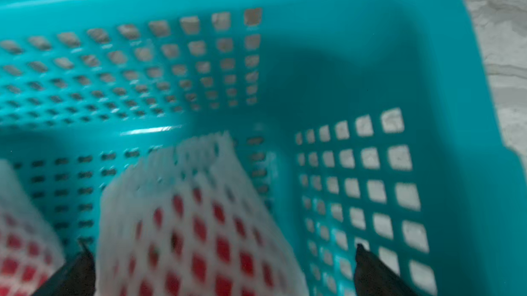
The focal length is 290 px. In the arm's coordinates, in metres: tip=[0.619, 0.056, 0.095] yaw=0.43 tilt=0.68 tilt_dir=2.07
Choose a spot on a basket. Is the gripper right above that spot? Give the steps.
Basket: at (297, 36)
Going straight down, the gripper lands at: (228, 270)
Error right in the image ≈ 0.024 m
Error up in the image ≈ 0.075 m
Image right, in the arm's axes = (cos(yaw), sin(yaw)) = (cos(0.43), sin(0.43)) = (0.909, 0.417)
Image up, in the arm's axes = (-sin(yaw), cos(yaw)) = (-0.417, 0.909)
Move = error right * image right + error up * image up = 0.024 * (0.909, 0.417) + 0.075 * (-0.417, 0.909) = (-0.009, 0.078) m
Goal = tip + move = (0.619, 0.056) + (-0.009, 0.078) = (0.610, 0.134) m
Distance to move = sqrt((-0.009)^2 + 0.078^2) = 0.079 m
Lined up (within 0.02 m)? 0.079 >= 0.02, so no
